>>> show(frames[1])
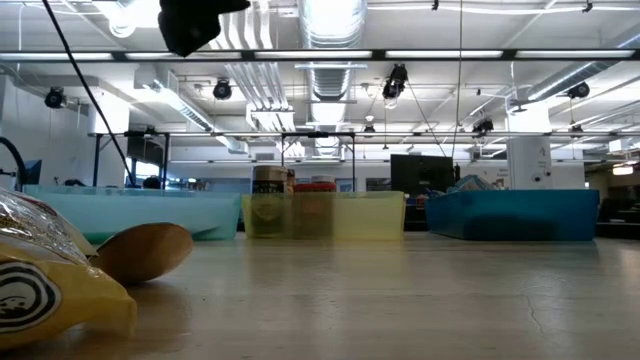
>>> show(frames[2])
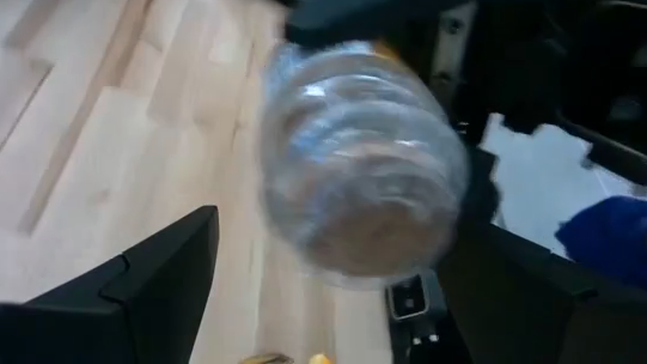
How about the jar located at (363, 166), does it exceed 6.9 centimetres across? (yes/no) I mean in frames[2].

no

